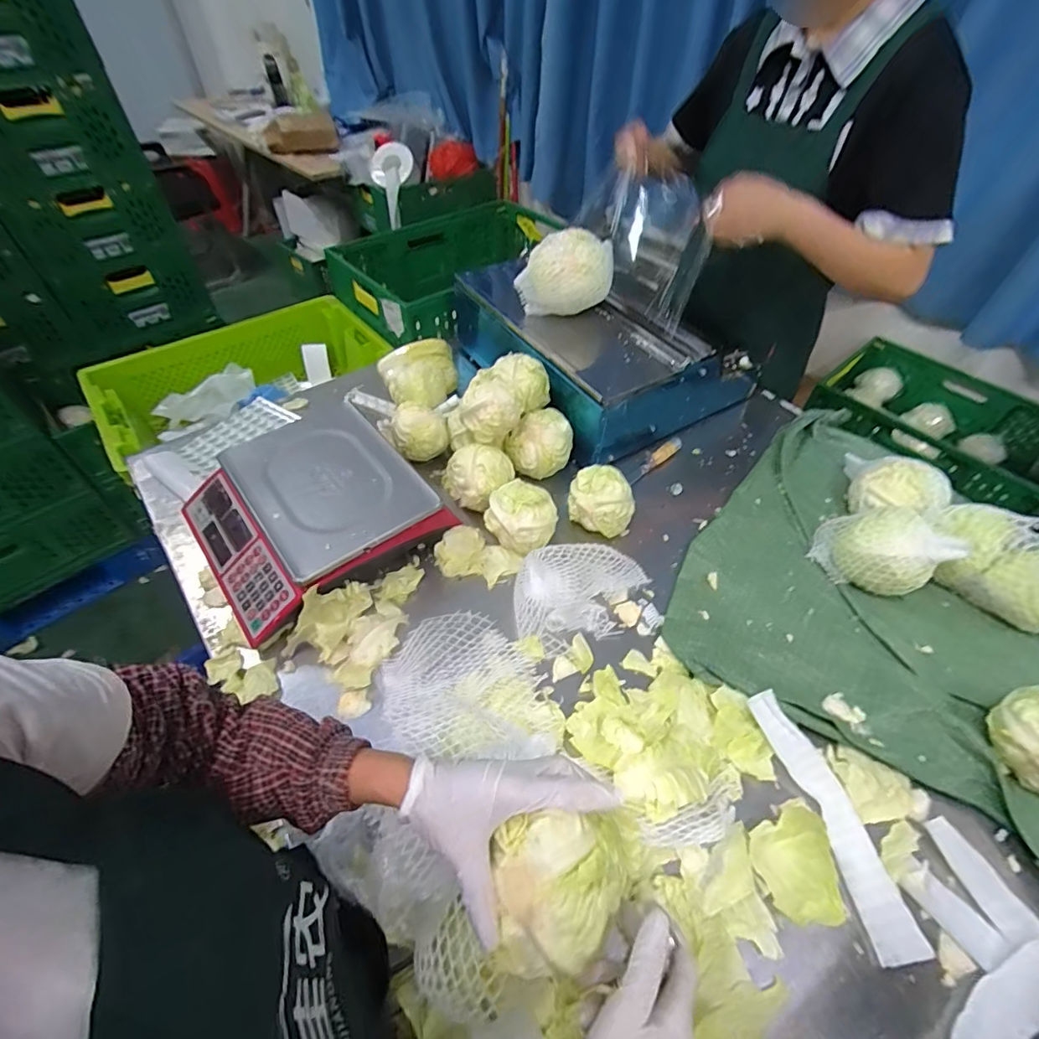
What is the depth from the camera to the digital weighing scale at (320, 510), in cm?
73.6
